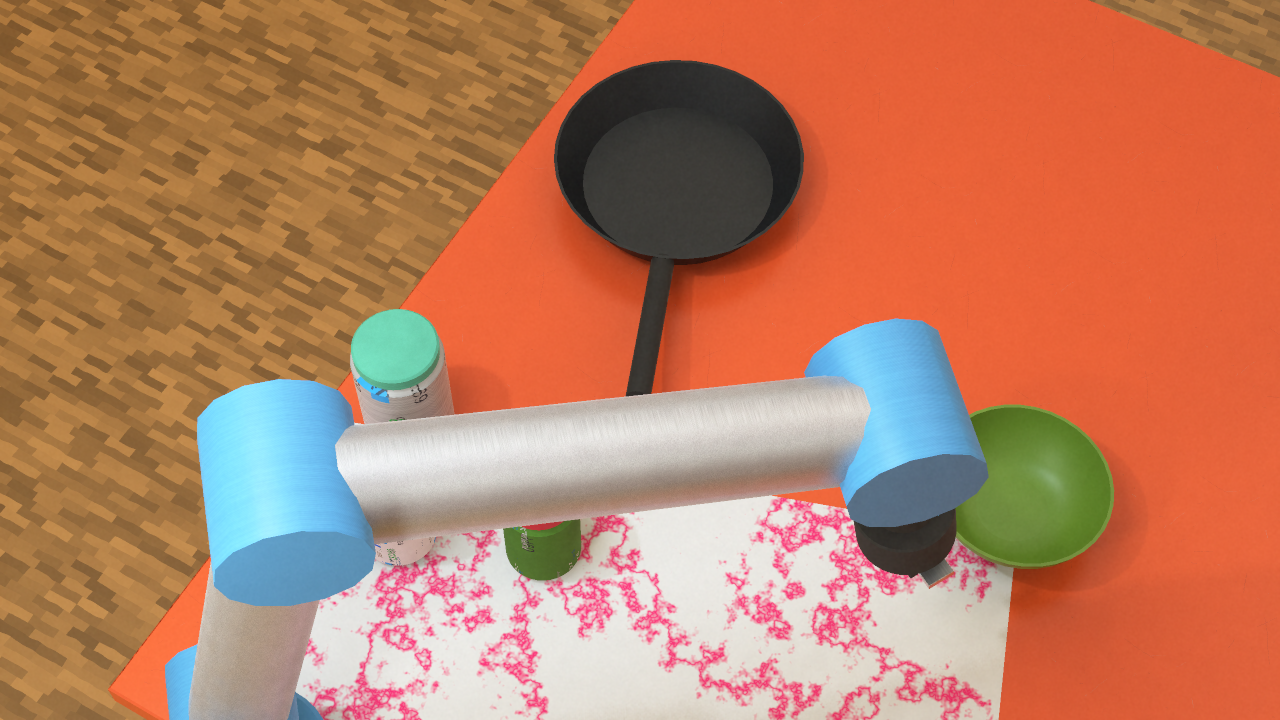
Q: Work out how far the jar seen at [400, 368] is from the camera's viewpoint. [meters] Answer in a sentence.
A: I'd say 1.56 m.
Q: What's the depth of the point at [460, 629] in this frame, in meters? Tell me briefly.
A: Approximately 1.58 m.
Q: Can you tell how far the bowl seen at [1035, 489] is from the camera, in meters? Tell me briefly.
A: Approximately 1.64 m.
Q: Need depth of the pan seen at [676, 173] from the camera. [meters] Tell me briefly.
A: Close to 1.83 m.
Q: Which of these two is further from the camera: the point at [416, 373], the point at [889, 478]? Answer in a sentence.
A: I'd go with the point at [416, 373].
